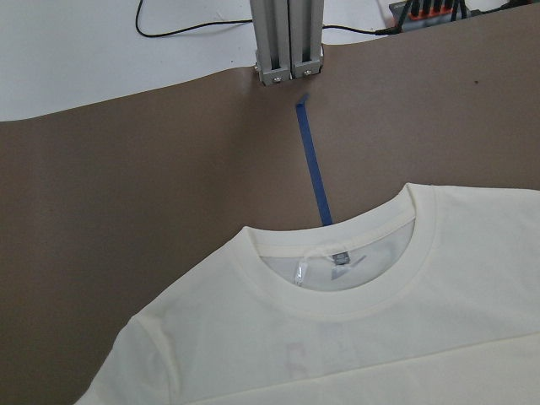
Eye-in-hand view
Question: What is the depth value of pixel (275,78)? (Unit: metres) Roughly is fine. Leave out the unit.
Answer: 0.42

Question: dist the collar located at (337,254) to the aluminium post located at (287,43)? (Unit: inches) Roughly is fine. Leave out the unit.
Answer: 8

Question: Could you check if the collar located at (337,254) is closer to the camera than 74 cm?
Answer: Yes.

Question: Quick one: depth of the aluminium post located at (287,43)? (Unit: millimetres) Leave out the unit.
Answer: 370

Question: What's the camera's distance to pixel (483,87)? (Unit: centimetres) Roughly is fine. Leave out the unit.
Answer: 40

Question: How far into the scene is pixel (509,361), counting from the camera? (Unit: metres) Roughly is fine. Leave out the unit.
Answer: 0.33

